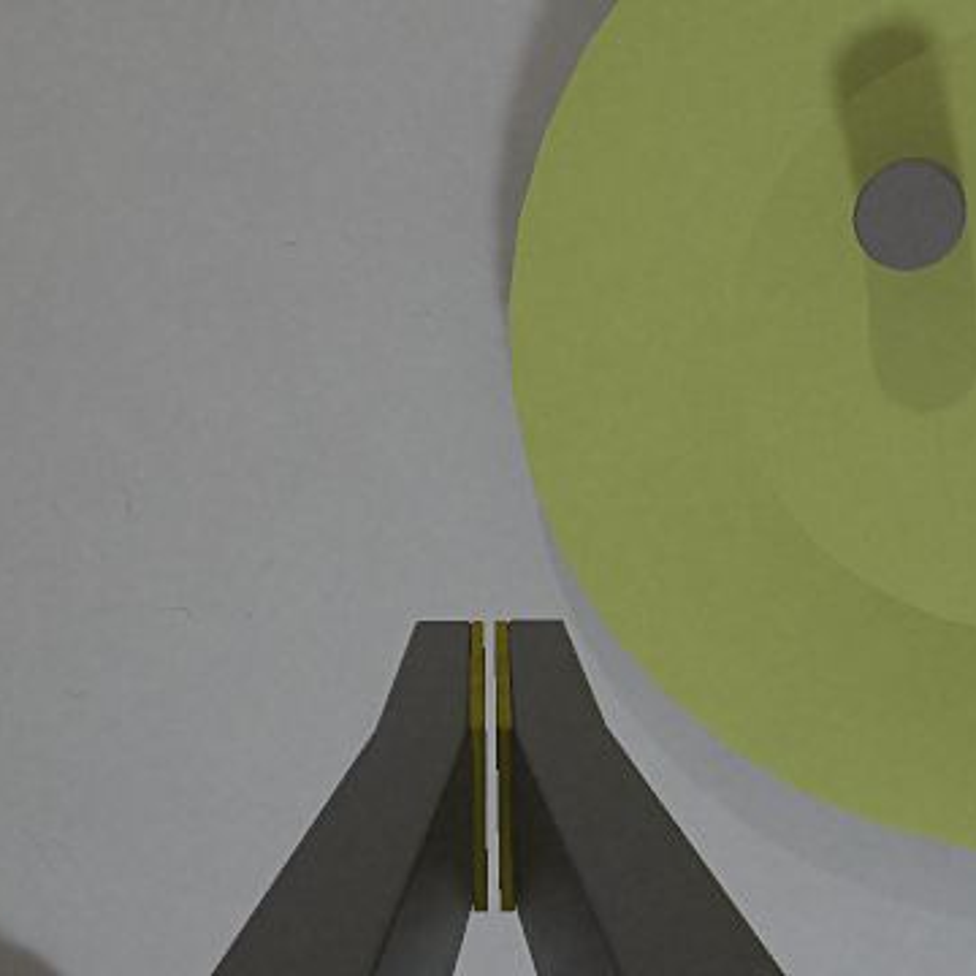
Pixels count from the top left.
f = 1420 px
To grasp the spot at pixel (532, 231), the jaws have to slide right.
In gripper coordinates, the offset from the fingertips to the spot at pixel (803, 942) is 77 mm to the right, 143 mm down and 183 mm forward.
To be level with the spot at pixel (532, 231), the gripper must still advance 187 mm.
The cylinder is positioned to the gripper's right.
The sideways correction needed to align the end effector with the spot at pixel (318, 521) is 42 mm to the left.
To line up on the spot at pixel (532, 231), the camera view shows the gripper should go up.
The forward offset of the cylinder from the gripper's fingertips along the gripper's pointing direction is 152 mm.
